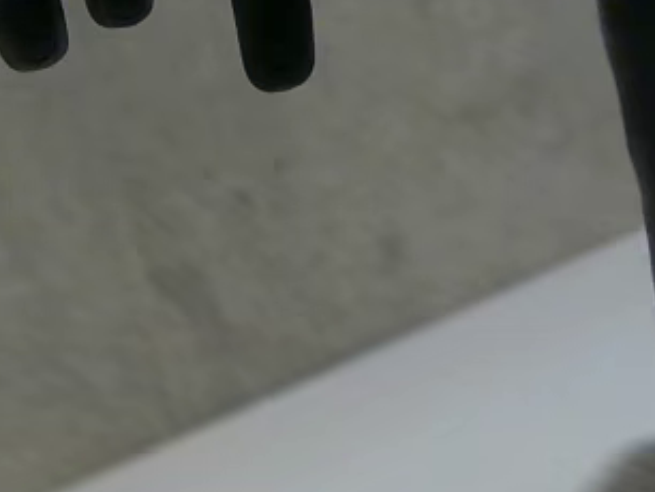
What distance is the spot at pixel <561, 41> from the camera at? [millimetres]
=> 798 millimetres from the camera.
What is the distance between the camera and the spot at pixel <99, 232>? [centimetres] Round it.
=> Depth: 58 centimetres.
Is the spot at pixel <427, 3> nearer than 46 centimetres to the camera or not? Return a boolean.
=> False
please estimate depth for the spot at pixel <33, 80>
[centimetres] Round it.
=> 56 centimetres or so.
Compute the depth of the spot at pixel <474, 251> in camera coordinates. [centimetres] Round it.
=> Approximately 74 centimetres.
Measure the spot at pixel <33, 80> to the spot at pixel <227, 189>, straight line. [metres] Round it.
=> Roughly 0.16 metres.
